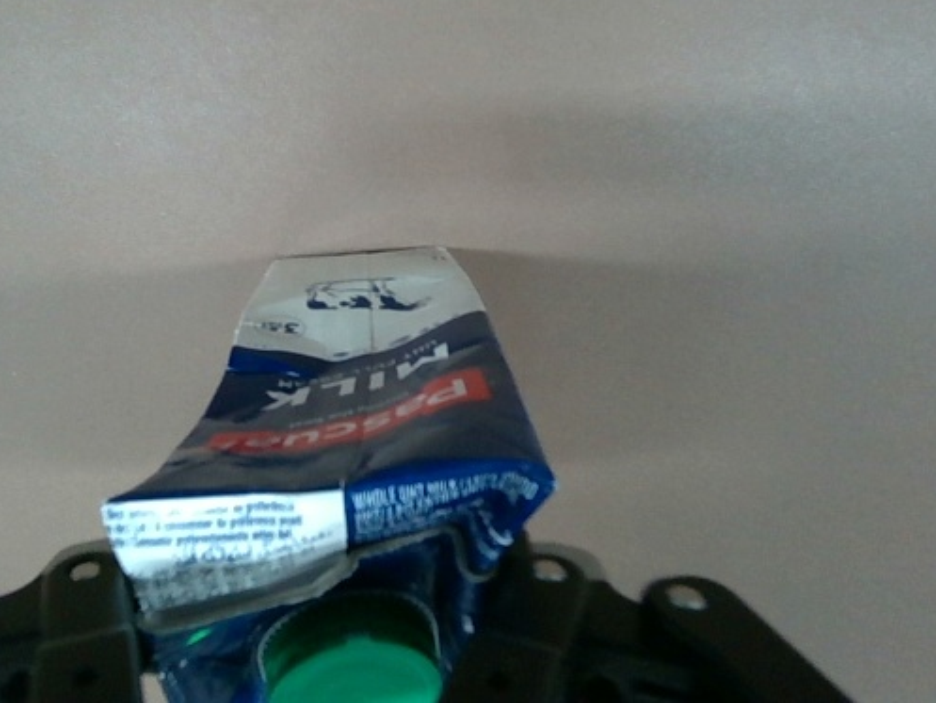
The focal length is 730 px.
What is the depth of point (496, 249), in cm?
29.6
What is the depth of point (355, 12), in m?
0.279
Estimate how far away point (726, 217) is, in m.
0.293
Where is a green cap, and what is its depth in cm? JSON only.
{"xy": [360, 647], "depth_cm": 11.4}
